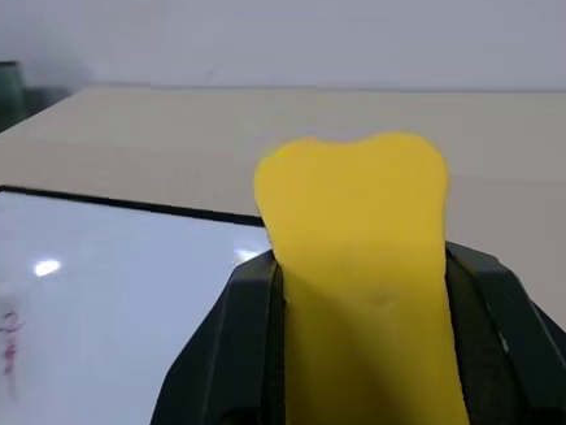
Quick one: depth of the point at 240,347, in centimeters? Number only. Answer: 6.7
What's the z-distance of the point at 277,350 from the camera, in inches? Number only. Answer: 2.9
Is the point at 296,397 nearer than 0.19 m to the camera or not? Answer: yes
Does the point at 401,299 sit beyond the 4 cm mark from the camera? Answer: yes
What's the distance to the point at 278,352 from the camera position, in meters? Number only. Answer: 0.075
